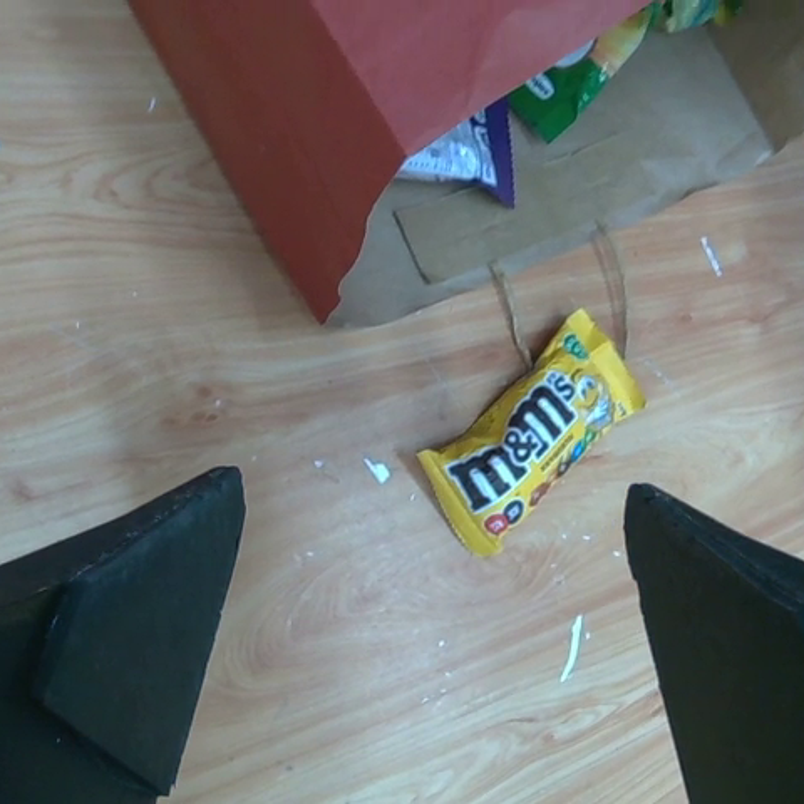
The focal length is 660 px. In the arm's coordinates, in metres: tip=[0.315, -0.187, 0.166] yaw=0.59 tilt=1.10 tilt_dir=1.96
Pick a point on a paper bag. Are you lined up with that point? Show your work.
Paper bag: pixel (357, 101)
Where the gripper would land if lowered vertically: (302, 507)
Offset right in the picture ≈ -0.021 m (as if seen from straight overhead; perspective puts the point's pixel right of the landing spot)
Offset up in the picture ≈ 0.096 m
Picture right, in the arm's axes = (cos(yaw), sin(yaw)) = (cos(0.59), sin(0.59)) = (0.831, 0.556)
Picture up, in the arm's axes = (-sin(yaw), cos(yaw)) = (-0.556, 0.831)
Move = offset right × picture right + offset up × picture up = -0.021 × (0.831, 0.556) + 0.096 × (-0.556, 0.831) = (-0.071, 0.068) m
Target = tip + move = (0.315, -0.187) + (-0.071, 0.068) = (0.244, -0.119) m
Length of the move = √((-0.071)² + 0.068²) = 0.098 m
Lined up (within 0.02 m)? 0.098 ≥ 0.02, so no
